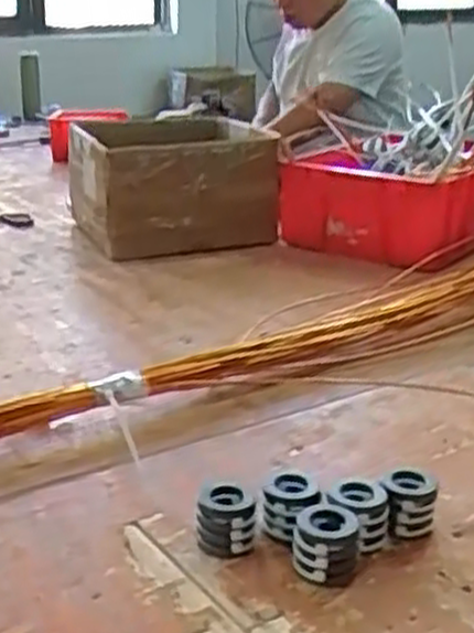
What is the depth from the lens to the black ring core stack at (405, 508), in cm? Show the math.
Edges: (408, 468), (408, 540)
Physical size across the line of sight ≈ 5.8 cm
Apparent size = 540 − 468 = 72 px
Focal length ≈ 880 px
Distance = focal length × physical size / apparent size = 880 × 5.8 / 72 = 70.9 cm
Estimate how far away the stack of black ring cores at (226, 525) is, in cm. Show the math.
Edges: (226, 482), (226, 558)
Physical size across the line of sight ≈ 6.0 cm
Apparent size = 558 − 482 = 76 px
Distance = focal length × physical size / apparent size = 880 × 6.0 / 76 = 69.5 cm
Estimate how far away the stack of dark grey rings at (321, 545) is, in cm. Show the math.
Edges: (326, 503), (326, 586)
Physical size across the line of sight ≈ 6.4 cm
Apparent size = 586 − 503 = 83 px
Distance = focal length × physical size / apparent size = 880 × 6.4 / 83 = 67.9 cm
